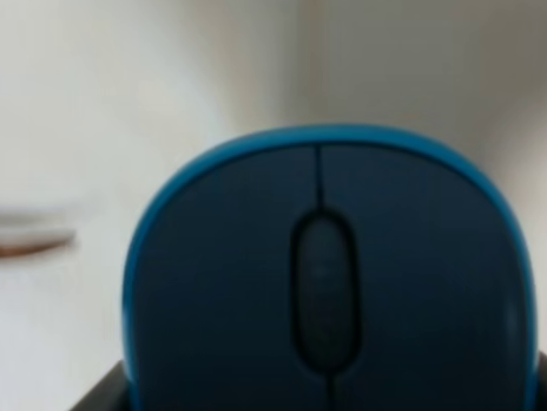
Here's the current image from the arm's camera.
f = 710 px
Weighing the point at (48, 380) against the mouse at (325, 323) for camera distance, the nearer is the mouse at (325, 323).
In camera coordinates, the point at (272, 10) has a depth of 17 cm.
Of the point at (109, 123) and the point at (420, 173), nearest the camera position is the point at (420, 173).
Taking depth into account, the mouse at (325, 323) and the point at (420, 173) are 2 cm apart.
Seen from the camera, the point at (145, 13) lies further off than the point at (368, 301) by about 9 cm.
The distance from the camera to the point at (24, 372) is 20 cm.
As the crow flies, the point at (145, 13) to the point at (272, 10) is 3 cm.
